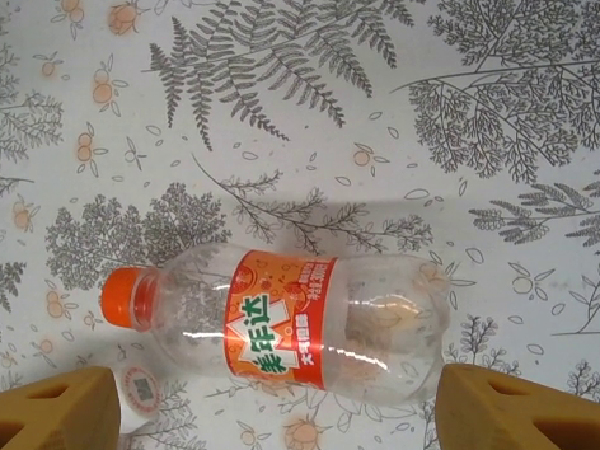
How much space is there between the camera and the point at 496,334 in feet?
0.78

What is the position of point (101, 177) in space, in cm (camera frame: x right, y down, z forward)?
(-11.6, -2.8, 28.6)

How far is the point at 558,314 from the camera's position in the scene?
230mm

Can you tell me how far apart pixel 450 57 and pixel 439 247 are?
0.294 feet

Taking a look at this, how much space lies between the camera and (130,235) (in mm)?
283

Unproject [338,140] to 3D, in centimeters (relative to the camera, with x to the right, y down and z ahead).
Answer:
(1.9, -4.2, 25.1)

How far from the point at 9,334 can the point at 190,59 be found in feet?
0.68

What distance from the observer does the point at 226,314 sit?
0.674 feet

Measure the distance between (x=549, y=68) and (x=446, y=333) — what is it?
13.0cm

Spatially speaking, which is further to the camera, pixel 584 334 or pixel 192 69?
pixel 192 69

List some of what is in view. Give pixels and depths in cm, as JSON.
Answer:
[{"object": "orange-labelled bottle", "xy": [280, 329], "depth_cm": 20.0}]

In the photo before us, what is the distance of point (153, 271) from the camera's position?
24.5 cm

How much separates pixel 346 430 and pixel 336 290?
0.09 meters

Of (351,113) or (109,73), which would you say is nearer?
(351,113)

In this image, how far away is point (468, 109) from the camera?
23.6 centimetres

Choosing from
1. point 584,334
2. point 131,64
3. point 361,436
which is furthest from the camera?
point 131,64

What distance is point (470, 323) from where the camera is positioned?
23.9cm

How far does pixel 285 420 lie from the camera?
264 mm
